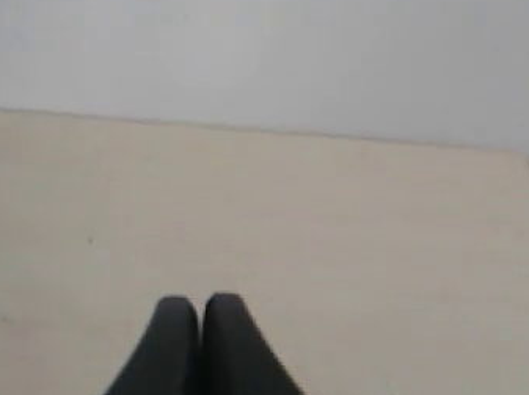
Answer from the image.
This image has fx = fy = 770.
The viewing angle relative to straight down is 46 degrees.
